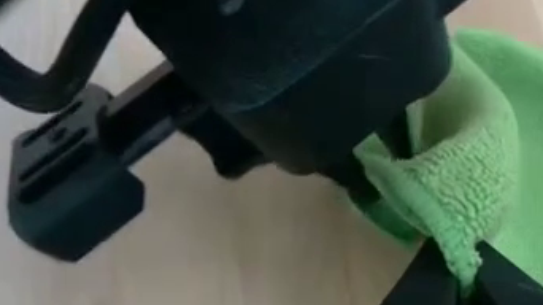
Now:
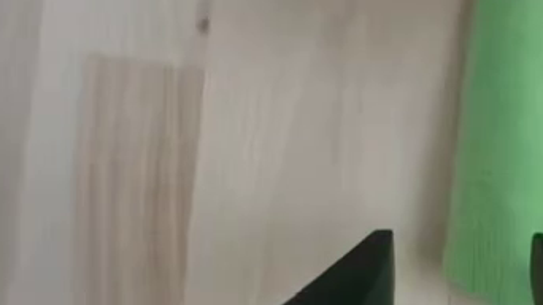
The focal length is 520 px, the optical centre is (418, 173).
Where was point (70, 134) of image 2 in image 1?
out of view
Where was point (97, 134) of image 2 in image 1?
out of view
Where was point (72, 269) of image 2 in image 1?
out of view
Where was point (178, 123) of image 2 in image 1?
out of view
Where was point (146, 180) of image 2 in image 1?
out of view
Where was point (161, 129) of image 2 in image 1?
out of view
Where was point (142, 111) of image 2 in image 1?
out of view
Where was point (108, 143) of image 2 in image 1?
out of view
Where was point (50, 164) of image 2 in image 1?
out of view
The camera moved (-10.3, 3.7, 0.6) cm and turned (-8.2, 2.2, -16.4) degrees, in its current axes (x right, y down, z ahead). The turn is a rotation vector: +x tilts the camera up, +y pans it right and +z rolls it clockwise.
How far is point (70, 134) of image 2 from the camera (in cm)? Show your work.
Match in image 1: out of view, so can't triangulate
Estimated depth ≈ 15.2 cm
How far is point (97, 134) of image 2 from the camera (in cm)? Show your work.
Match in image 1: out of view, so can't triangulate
Estimated depth ≈ 15.5 cm
